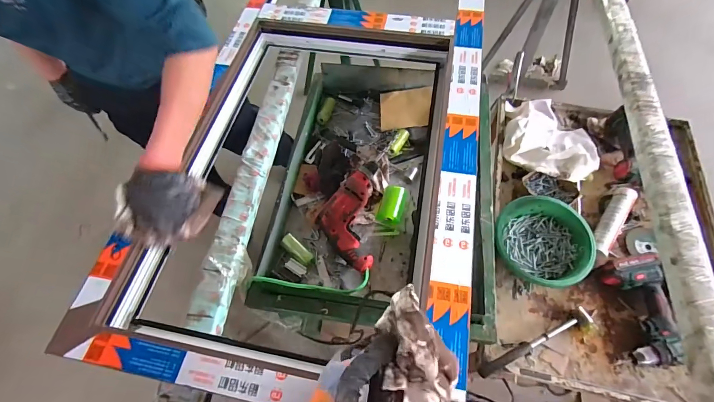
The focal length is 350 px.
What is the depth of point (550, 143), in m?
0.976
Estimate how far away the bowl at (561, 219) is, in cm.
86.5
